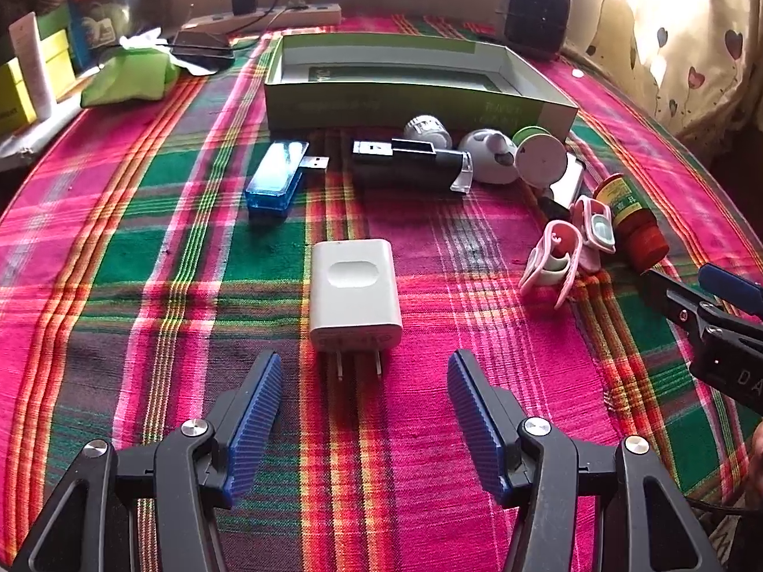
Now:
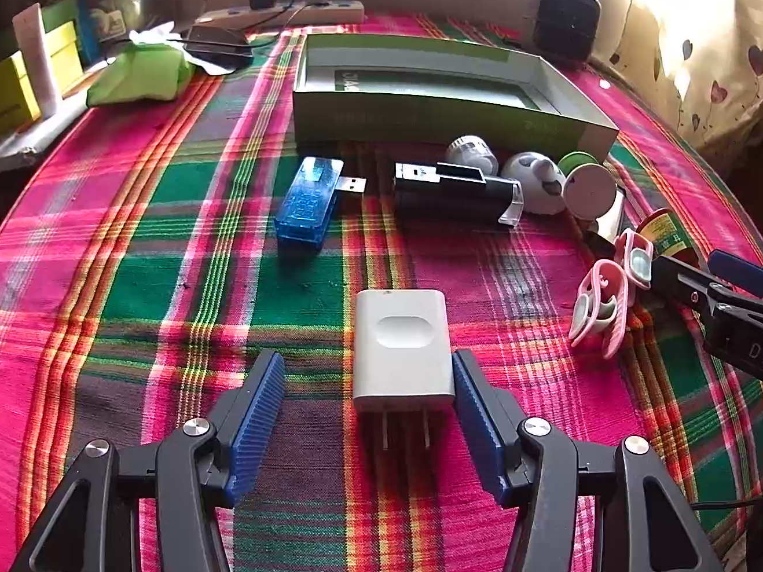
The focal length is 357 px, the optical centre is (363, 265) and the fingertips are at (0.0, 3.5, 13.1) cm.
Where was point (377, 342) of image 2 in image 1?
[329, 283]
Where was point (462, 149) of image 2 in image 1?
[417, 127]
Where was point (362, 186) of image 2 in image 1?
[325, 163]
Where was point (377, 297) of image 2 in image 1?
[330, 247]
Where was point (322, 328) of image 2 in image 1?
[284, 281]
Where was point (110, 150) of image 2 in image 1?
[103, 145]
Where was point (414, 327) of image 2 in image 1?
[362, 270]
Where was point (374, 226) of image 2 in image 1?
[335, 196]
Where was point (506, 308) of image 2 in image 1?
[455, 262]
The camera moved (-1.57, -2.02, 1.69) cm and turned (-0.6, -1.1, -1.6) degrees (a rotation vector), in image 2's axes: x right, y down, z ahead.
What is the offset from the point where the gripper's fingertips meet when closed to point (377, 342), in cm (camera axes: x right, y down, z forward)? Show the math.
In image 1: (329, 283)
Lens distortion: small
Corrected for the turn = (329, 283) rotated by (0.6, 1.1, 1.6) degrees = (335, 278)
Parallax in y = 278 - 342 = -64 px
Pixels from centre = 278 - 265 = 13 px
Depth = (focal length * move down - pixels from centre * move ahead) / parallax = (357 * (-2.02) - 13 * 1.69) / (-64) = (-721.14 - 21.97) / (-64) = -743.11 / (-64) = 11.6 cm
Right of the camera = (x - centre x) * depth / focal length = (377 - 363) * 11.6 / 357 = 0.5 cm
Down from the camera = (y - centre y) * depth / focal length = (342 - 265) * 11.6 / 357 = 2.5 cm
Offset = (right, down, depth) - fingertips = (0.5, 2.5, 11.6) - (0.0, 3.5, 13.1) = (0.5, -1.0, -1.5) cm
Would closing now pinch that exact spot? maybe
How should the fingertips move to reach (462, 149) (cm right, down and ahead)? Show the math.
In image 1: (417, 127)
Lens distortion: too large to triangulate
Depth ~ 18.1 cm
Right of the camera ~ 5.4 cm
Down from the camera ~ -6.3 cm
Offset = (right, down, depth) - fingertips = (5.4, -6.3, 18.1) - (0.0, 3.5, 13.1) = (5.4, -9.8, 5.0) cm
Would closing now pinch that exact spot? no
